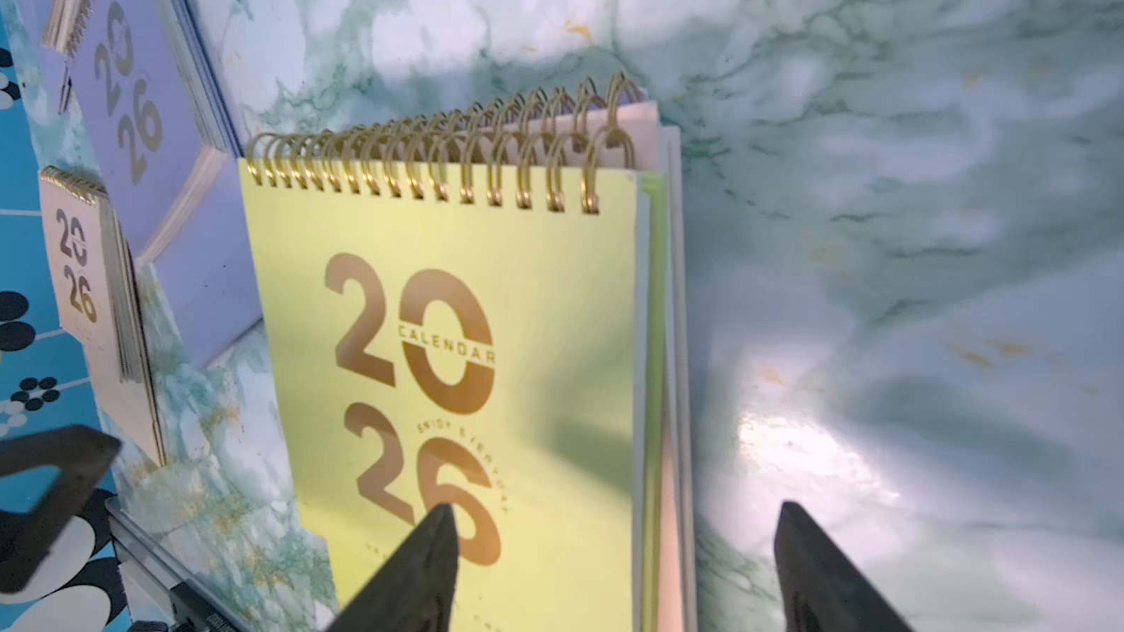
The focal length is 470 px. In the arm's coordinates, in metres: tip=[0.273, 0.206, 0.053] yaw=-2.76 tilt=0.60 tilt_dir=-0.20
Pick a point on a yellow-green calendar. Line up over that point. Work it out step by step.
Yellow-green calendar: at (461, 257)
Spot straight below the gripper: (625, 505)
Gap right in the picture ≈ -0.042 m
Gap up in the picture ≈ 0.048 m
Picture right, in the arm's axes = (cos(yaw), sin(yaw)) = (cos(-2.76), sin(-2.76)) = (-0.928, -0.372)
Picture up, in the arm's axes = (-sin(yaw), cos(yaw)) = (0.372, -0.928)
Move = gap right × picture right + gap up × picture up = -0.042 × (-0.928, -0.372) + 0.048 × (0.372, -0.928) = (0.057, -0.029) m
New position = tip + move = (0.273, 0.206) + (0.057, -0.029) = (0.330, 0.177) m
Length of the move = √(0.057² + (-0.029)²) = 0.064 m
Already lined up (within 0.02 m)? 0.064 ≥ 0.02, so no
